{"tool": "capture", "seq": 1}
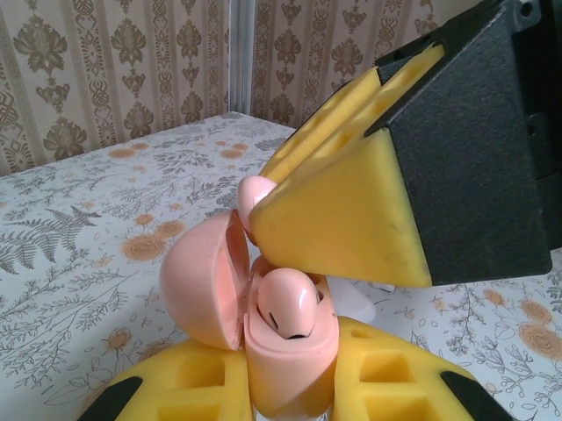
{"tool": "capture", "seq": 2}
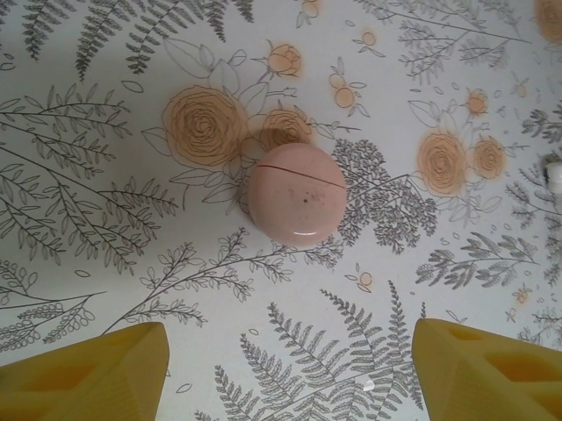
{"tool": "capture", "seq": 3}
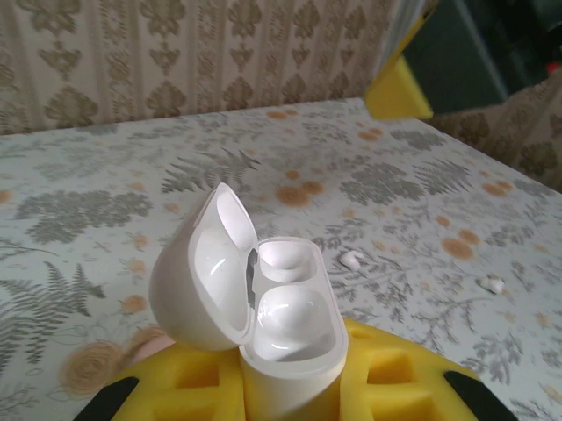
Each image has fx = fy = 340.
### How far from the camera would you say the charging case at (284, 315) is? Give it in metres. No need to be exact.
0.08 metres

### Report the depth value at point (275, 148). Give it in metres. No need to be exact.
0.56 metres

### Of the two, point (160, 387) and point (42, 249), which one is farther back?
point (42, 249)

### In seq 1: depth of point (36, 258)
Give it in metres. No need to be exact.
0.34 metres

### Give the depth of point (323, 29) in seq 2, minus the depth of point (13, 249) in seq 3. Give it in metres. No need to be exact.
-0.12 metres

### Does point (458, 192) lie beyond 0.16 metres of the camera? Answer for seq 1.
no

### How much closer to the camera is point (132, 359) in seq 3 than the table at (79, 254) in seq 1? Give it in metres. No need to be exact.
0.10 metres

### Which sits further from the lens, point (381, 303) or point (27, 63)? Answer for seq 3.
point (27, 63)

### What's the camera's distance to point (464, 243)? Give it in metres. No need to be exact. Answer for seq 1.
0.07 metres

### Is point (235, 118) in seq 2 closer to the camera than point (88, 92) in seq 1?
yes

